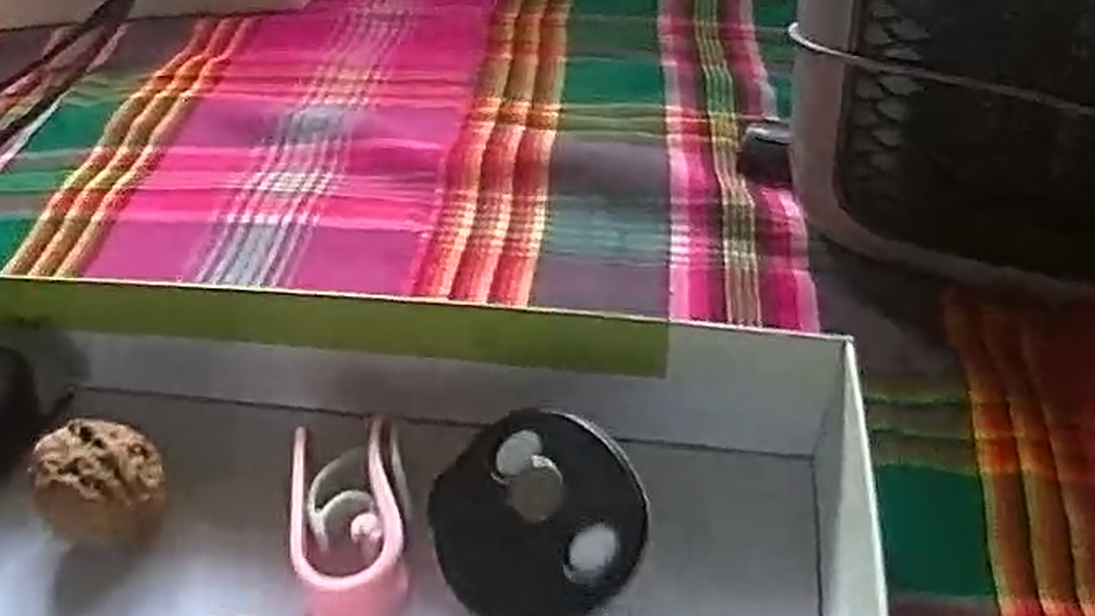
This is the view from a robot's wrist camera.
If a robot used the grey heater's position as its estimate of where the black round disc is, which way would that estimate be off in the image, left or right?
right
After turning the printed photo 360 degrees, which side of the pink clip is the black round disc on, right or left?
right
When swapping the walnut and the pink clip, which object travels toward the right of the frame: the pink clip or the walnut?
the walnut
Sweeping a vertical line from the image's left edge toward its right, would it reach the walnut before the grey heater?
yes
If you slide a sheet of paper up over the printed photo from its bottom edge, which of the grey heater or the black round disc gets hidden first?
the black round disc
